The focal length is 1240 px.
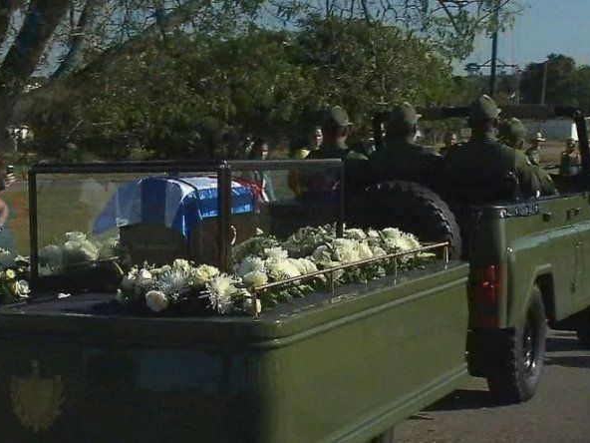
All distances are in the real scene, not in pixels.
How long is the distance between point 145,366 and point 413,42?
265 inches

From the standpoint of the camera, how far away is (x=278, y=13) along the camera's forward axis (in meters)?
9.95

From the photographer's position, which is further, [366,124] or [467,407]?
[366,124]

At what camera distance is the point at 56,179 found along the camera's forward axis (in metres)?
5.74

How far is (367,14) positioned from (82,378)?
245 inches

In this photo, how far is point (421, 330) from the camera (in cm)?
593

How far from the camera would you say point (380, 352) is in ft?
17.7

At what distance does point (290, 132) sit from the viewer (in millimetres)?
29707

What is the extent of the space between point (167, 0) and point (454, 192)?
8.24 ft

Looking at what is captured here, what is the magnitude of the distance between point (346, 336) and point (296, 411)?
21.9 inches

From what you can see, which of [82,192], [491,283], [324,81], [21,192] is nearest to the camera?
[82,192]

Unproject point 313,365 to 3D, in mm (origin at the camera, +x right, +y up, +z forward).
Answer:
(70, -550, 4729)

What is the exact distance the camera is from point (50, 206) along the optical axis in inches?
230

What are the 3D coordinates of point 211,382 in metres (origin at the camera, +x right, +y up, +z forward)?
(-0.30, -0.58, 4.43)

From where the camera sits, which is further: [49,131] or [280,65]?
[280,65]

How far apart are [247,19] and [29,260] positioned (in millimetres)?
4057

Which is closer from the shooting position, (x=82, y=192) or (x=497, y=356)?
(x=82, y=192)

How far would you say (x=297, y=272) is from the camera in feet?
16.6

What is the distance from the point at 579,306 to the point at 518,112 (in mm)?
1491

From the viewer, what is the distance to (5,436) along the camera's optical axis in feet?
15.6

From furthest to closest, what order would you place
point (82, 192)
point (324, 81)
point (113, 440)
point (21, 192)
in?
point (324, 81) → point (21, 192) → point (82, 192) → point (113, 440)

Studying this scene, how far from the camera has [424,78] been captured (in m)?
12.8

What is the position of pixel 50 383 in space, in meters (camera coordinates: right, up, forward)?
(-0.92, -0.61, 4.63)
